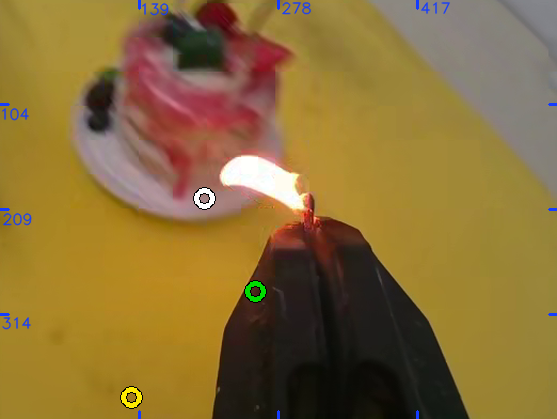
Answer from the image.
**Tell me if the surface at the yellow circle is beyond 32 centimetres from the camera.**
No

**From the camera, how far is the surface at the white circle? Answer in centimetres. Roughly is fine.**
22 centimetres

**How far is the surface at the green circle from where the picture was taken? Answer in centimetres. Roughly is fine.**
7 centimetres

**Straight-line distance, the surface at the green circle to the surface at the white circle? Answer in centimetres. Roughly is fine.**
16 centimetres

